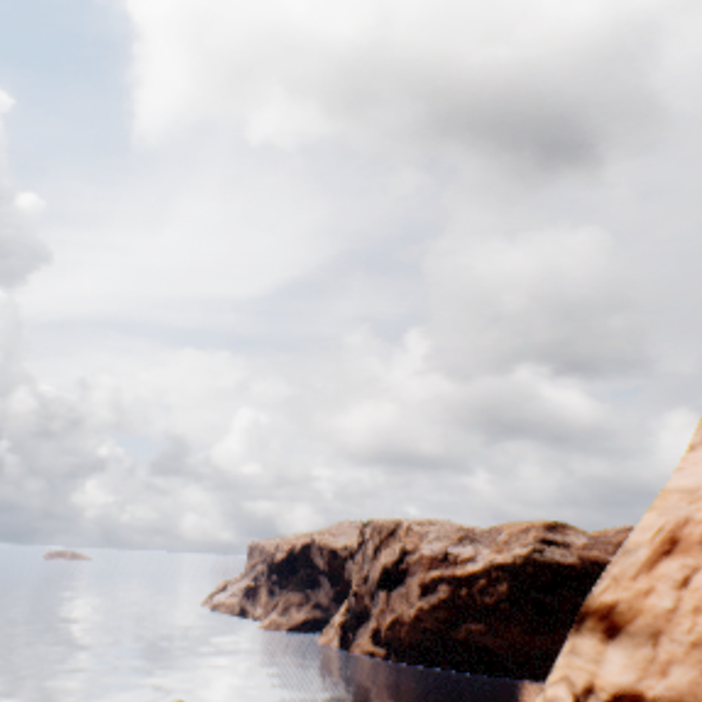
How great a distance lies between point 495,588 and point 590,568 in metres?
10.3

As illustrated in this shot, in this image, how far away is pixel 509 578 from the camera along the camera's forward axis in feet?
275

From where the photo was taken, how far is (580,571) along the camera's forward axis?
79893 mm

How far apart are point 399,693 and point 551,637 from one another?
17.4 meters

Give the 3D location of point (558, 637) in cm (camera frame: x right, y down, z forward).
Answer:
(1940, 2732, 8258)

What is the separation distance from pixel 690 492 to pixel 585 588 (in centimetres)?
4542

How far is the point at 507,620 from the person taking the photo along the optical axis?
276 feet

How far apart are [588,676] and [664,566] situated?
225 inches

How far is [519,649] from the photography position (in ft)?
276

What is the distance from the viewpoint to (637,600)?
3680 centimetres

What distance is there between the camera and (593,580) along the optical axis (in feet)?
262

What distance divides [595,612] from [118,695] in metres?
44.3

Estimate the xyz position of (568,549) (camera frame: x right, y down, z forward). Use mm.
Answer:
(20483, 18825, 82150)

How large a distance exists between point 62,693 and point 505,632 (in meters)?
43.3

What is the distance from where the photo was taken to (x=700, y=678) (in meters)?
33.6

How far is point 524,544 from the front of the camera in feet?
273

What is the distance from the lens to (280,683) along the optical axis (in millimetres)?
75669

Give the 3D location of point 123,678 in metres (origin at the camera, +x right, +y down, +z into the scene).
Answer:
(-21.35, 29.50, 72.77)
